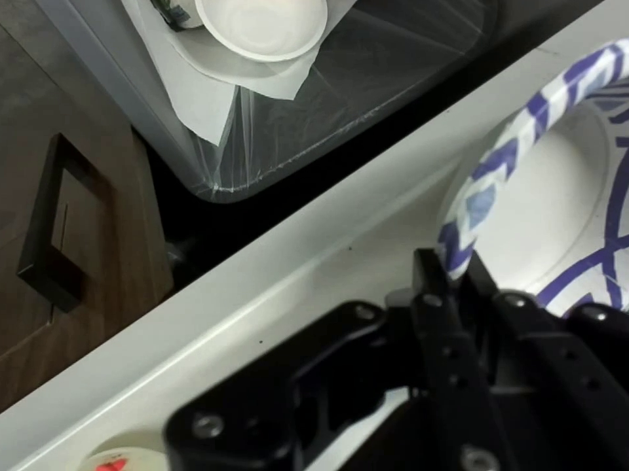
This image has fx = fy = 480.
1. Distance of the spot at pixel x=255, y=172 from the lens, in inches? Format: JSON
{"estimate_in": 20.4}
2. Is the spot at pixel x=131, y=67 more than 8 inches from where the picture was taken? Format: JSON
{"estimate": true}
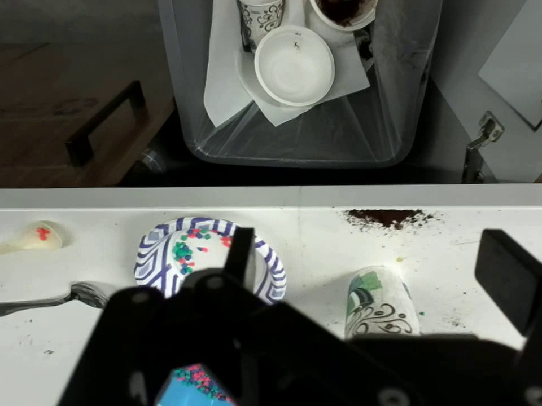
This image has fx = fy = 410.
3. Distance of the spot at pixel x=213, y=254 from the lens, in inches? Format: JSON
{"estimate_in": 17.1}
4. Is the spot at pixel x=385, y=42 more than 60 inches from where the picture was taken? Format: JSON
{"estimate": false}
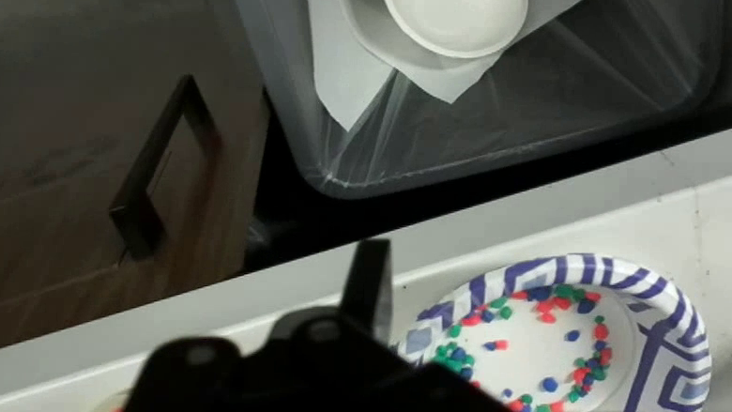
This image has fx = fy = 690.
5. Distance of the spot at pixel x=203, y=286 from the lens, in inches? Format: JSON
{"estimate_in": 13.3}
6. Is the spot at pixel x=476, y=295 more than 4.9 inches from where the picture was taken? Format: JSON
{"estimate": true}
